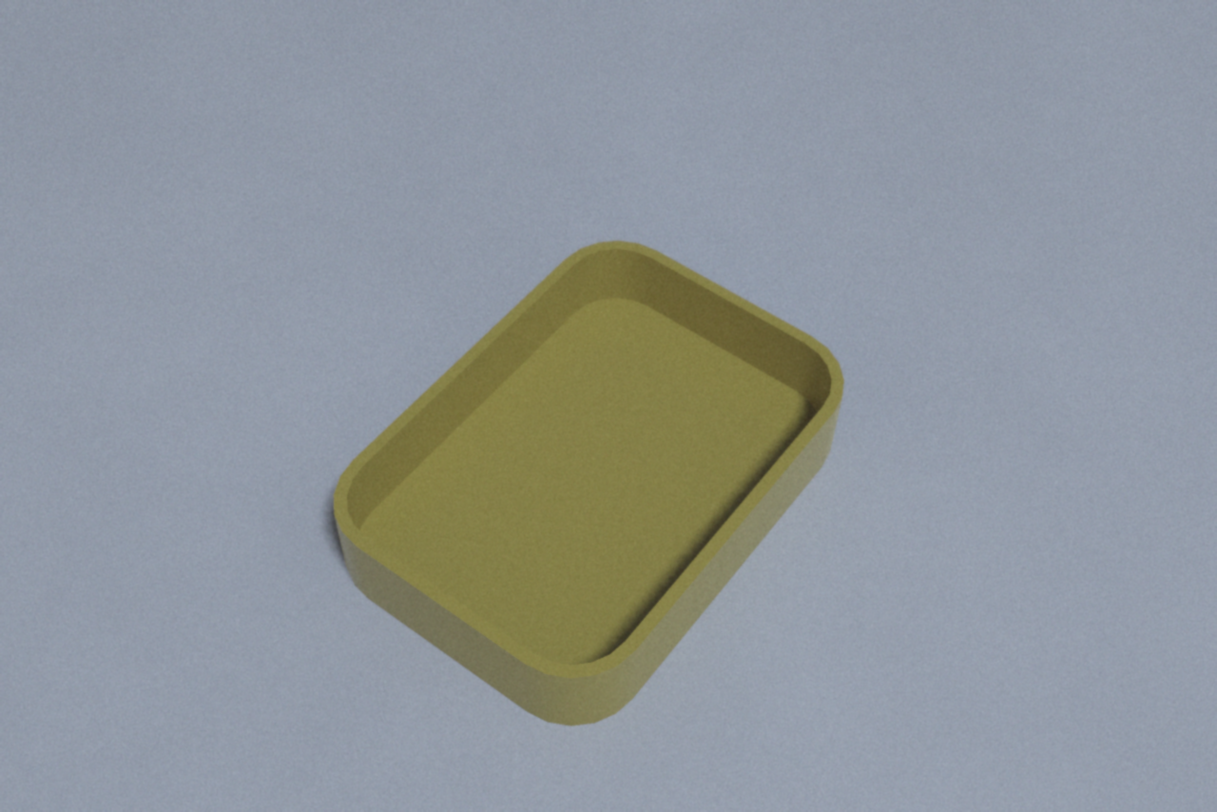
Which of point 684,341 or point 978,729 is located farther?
point 684,341

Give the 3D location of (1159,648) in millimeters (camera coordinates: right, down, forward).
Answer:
(101, 45, 277)

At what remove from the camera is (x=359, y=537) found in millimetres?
267

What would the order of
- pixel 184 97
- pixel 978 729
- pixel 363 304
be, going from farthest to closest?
pixel 184 97 > pixel 363 304 > pixel 978 729

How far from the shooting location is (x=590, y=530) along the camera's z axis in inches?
11.30

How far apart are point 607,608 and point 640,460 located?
3.4 centimetres

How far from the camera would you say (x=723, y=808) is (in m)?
0.257

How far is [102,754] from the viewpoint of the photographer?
0.856ft

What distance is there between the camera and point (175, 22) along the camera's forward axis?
1.248 ft

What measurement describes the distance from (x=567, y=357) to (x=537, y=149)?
0.066 meters

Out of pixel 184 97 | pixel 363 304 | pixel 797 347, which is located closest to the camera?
pixel 797 347

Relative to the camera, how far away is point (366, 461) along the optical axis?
0.277m

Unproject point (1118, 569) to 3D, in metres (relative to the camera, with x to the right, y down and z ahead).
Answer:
(0.097, 0.031, 0.287)

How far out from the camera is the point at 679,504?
0.291 m

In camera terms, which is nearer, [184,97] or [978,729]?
[978,729]

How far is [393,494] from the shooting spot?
0.955 feet

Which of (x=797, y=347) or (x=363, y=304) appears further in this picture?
(x=363, y=304)

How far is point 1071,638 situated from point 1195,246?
0.110m

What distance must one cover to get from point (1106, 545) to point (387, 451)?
0.138m

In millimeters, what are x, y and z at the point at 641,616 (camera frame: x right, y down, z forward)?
(6, 38, 276)

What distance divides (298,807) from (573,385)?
10.0 centimetres

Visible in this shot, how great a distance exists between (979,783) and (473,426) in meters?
0.117

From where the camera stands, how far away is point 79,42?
375mm
